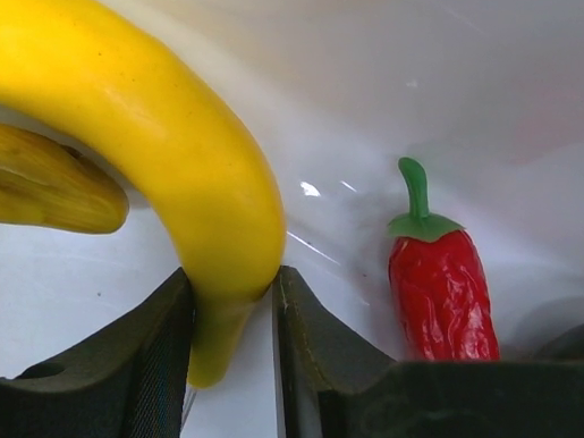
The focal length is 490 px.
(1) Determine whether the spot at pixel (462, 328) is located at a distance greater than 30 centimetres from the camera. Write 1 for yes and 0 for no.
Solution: 0
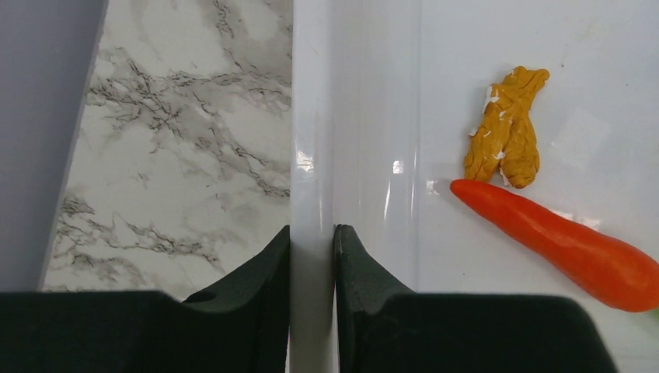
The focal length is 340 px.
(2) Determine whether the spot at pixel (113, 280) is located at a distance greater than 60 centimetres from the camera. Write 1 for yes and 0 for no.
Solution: 0
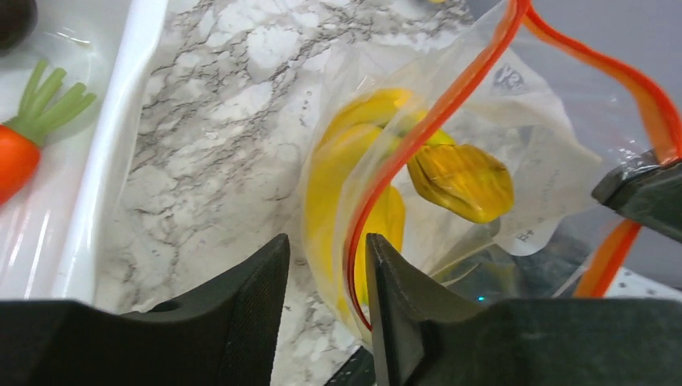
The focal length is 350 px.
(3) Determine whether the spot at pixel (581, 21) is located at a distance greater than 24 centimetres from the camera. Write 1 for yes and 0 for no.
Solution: 1
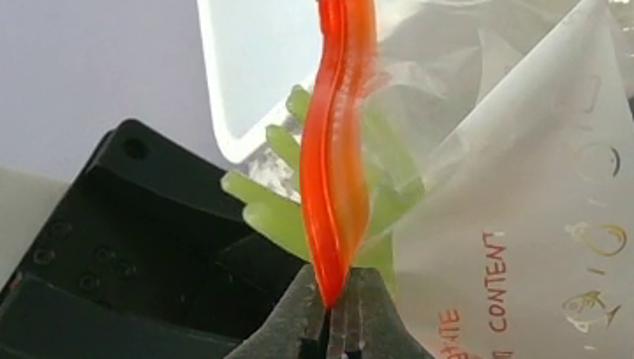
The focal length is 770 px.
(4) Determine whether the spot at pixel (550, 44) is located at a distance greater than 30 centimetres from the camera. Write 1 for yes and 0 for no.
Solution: 0
